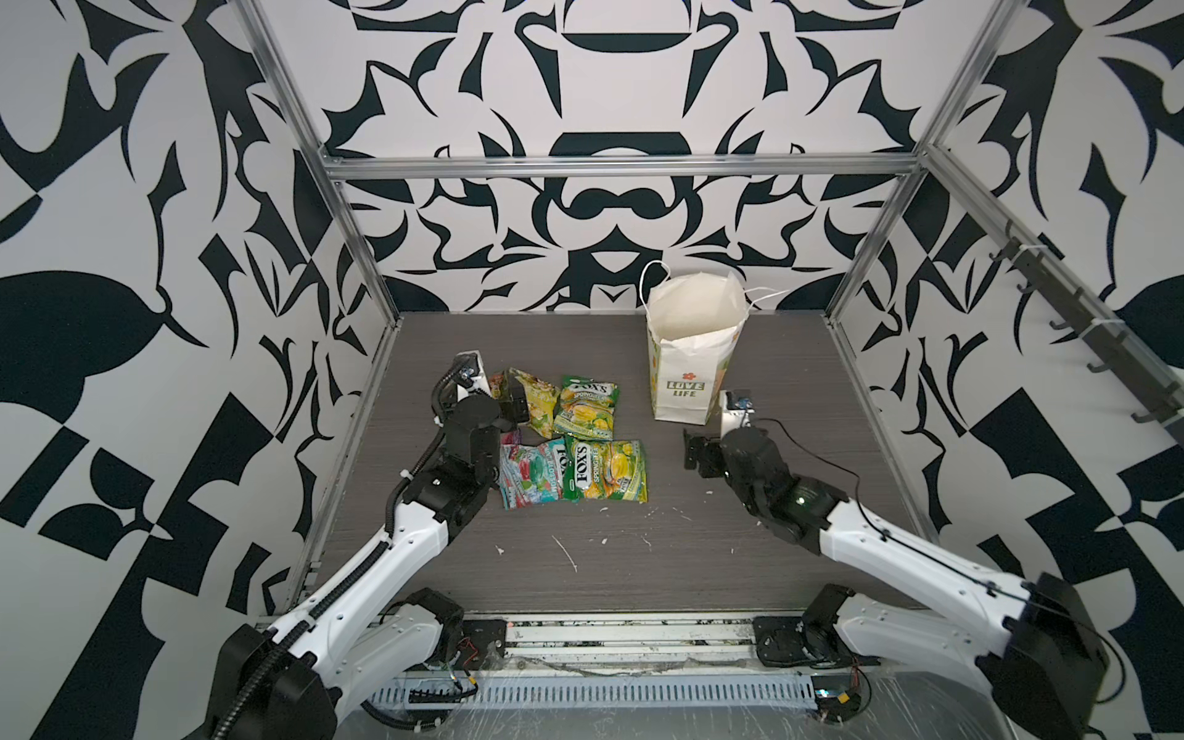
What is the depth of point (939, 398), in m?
0.91
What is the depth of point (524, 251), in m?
1.14
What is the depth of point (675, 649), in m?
0.75
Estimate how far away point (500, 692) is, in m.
0.72
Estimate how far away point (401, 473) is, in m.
0.60
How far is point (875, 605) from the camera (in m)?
0.62
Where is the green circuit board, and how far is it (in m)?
(834, 695), 0.719 m
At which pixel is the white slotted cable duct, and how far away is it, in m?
(674, 689), 0.717 m
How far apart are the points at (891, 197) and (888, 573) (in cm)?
83.2
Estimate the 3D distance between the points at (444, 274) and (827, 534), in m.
1.01
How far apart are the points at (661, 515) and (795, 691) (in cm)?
32.8
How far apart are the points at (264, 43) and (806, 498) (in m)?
1.08
